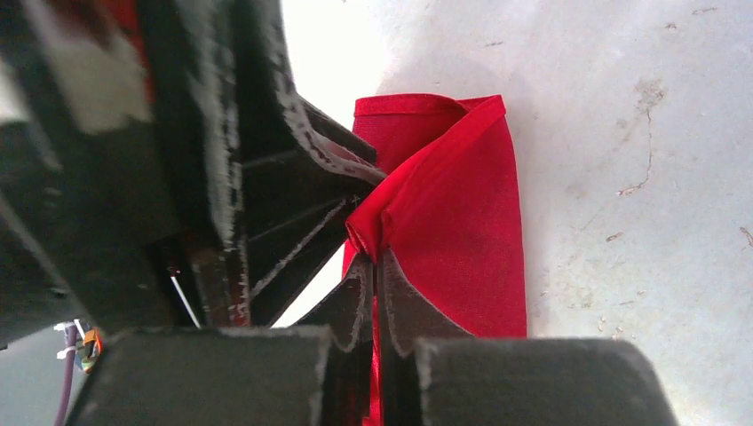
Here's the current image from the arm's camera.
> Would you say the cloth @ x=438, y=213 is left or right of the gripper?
Right.
